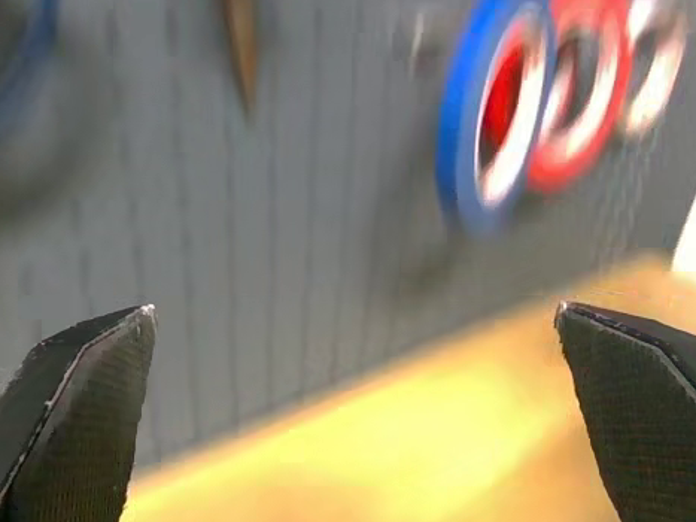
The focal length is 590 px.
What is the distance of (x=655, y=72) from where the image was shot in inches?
20.86

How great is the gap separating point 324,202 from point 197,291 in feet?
0.300

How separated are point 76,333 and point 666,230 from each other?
0.732 metres

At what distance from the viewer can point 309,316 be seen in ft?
1.269

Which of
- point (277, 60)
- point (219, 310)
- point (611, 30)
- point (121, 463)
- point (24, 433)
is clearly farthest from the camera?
point (611, 30)

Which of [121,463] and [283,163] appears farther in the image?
[283,163]

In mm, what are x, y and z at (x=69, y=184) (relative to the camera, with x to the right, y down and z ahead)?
(-124, -34, 252)

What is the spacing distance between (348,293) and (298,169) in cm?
10.5

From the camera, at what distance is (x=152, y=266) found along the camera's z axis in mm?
297

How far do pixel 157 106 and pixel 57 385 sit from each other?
0.222 meters

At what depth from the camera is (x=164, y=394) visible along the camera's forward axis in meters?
0.339

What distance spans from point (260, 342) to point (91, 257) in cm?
12.9

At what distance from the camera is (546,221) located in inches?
20.47

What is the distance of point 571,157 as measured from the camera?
0.477 m

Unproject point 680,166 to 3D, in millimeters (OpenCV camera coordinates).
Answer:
(350, -100, 646)

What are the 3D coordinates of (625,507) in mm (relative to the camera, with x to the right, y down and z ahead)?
(40, 36, 86)

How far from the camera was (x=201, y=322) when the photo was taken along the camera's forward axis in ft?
1.094

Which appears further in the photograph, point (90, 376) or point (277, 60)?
point (277, 60)

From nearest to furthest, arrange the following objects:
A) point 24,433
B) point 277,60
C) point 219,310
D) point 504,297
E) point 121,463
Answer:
point 24,433
point 121,463
point 277,60
point 219,310
point 504,297

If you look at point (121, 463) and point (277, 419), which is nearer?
point (121, 463)

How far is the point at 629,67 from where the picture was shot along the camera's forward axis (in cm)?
50.4

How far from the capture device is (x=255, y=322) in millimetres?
360
